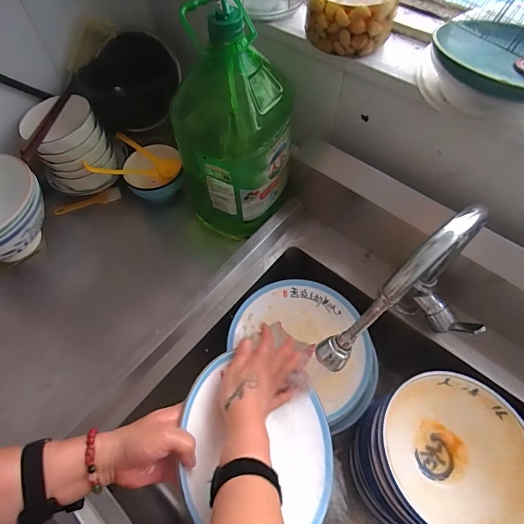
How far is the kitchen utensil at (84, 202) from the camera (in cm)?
86.3
